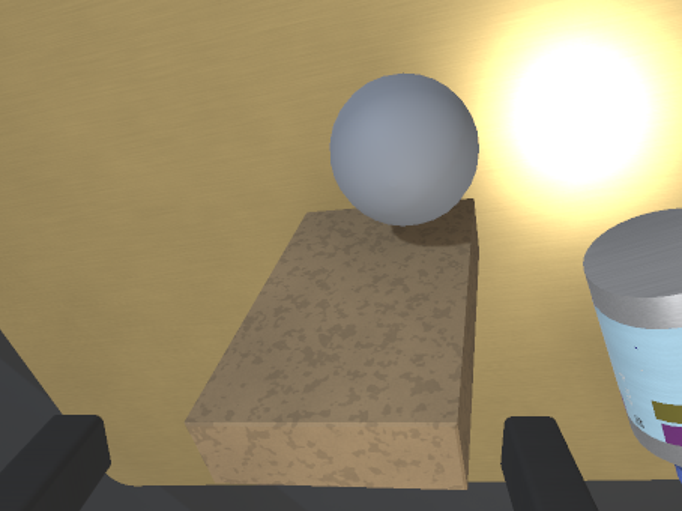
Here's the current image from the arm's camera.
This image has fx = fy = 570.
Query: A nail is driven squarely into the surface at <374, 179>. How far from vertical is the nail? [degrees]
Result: 13 deg
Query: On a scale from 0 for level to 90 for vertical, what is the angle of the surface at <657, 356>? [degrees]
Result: 24 deg
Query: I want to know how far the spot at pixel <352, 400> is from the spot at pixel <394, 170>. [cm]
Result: 8 centimetres
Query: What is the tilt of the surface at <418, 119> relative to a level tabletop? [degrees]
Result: 48 deg
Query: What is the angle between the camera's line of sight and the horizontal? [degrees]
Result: 55 deg
